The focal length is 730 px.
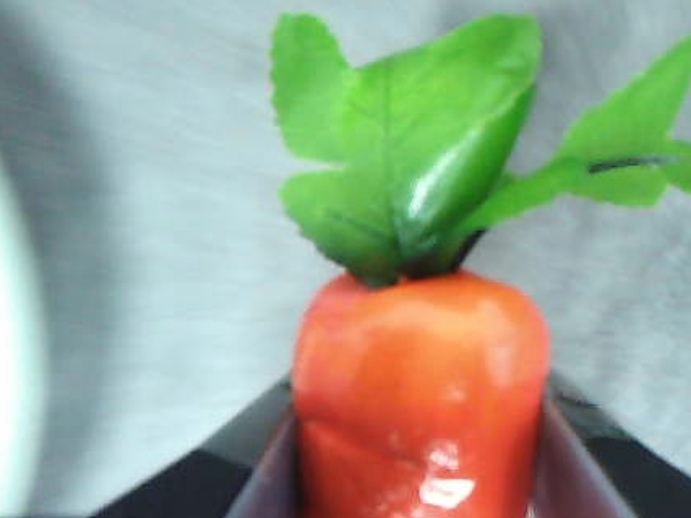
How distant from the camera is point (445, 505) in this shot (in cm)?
10.0

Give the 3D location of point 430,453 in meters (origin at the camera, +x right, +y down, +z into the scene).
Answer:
(0.012, 0.026, 0.099)

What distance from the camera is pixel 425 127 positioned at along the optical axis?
107 mm

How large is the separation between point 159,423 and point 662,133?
137mm

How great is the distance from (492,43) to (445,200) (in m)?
0.03

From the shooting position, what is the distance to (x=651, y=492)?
86 mm

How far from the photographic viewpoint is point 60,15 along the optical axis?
188 mm

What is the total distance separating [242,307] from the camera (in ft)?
0.60

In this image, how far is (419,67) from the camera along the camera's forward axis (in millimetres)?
111

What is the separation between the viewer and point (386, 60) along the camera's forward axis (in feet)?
0.37

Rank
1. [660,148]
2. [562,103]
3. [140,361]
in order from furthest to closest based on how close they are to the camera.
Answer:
[140,361]
[562,103]
[660,148]

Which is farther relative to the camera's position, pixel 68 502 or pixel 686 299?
pixel 68 502

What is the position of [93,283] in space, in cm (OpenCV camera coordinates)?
(-6.3, 0.6, 19.1)

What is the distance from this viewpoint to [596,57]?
0.16 m

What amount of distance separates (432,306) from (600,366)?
0.08m

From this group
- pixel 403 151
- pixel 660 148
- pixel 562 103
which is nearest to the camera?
pixel 403 151

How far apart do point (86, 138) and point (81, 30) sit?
27mm

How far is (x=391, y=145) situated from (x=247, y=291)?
0.09m

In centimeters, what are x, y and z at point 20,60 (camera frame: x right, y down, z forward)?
(-8.0, -4.9, 19.1)

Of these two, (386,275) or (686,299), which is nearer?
(386,275)

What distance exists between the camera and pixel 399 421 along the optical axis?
0.10 meters

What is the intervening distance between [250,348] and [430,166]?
9.3 centimetres

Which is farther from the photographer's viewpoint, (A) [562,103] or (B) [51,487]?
(B) [51,487]
